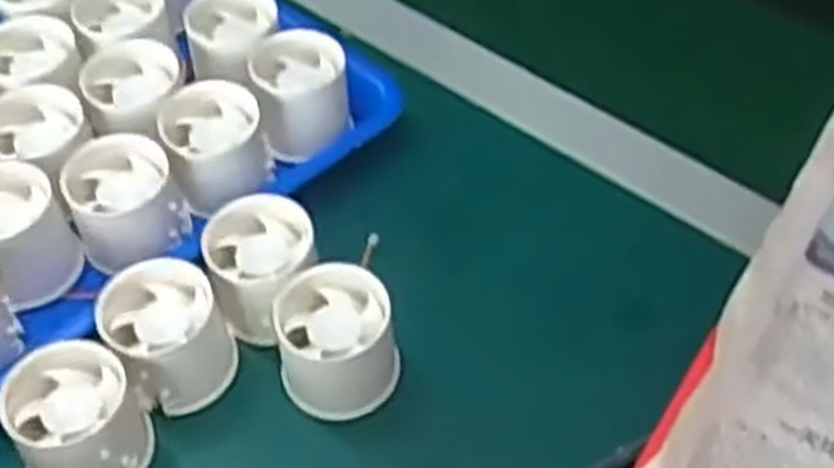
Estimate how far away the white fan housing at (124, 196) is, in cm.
53.5
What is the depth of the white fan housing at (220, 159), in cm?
55.0
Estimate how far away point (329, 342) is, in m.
0.46
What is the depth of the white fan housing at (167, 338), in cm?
49.0
